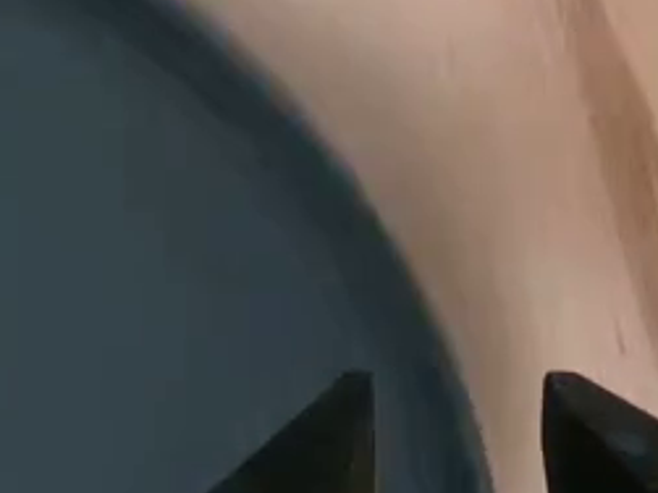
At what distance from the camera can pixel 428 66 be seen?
15.0cm

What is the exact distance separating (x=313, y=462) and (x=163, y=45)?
0.104 metres

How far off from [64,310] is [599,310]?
10.9 centimetres

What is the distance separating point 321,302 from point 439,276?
0.024 meters

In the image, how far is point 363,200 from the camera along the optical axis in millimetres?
160

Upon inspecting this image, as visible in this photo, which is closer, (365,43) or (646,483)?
(646,483)

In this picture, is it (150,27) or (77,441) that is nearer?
(150,27)

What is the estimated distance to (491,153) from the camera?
0.151 meters

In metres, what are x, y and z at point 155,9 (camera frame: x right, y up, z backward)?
(-0.031, 0.043, -0.158)

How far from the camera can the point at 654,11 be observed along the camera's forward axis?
137mm

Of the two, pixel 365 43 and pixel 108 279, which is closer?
pixel 365 43

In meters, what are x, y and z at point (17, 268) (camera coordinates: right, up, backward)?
(-0.065, -0.005, -0.182)

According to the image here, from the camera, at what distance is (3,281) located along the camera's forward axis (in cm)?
18.4

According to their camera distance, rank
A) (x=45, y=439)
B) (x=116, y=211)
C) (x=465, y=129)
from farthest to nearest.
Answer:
(x=45, y=439) > (x=116, y=211) > (x=465, y=129)

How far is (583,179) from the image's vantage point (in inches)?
5.83

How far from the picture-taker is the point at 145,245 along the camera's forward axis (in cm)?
17.2

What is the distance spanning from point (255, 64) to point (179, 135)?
0.020m

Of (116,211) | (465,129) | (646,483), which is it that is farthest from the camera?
(116,211)

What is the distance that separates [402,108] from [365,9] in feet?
0.061

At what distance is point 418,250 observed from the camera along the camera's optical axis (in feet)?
0.528

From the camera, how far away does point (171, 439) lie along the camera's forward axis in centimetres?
18.5

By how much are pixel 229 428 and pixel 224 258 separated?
3.8 centimetres

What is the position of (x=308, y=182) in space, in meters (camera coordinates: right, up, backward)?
(-0.004, 0.012, -0.160)
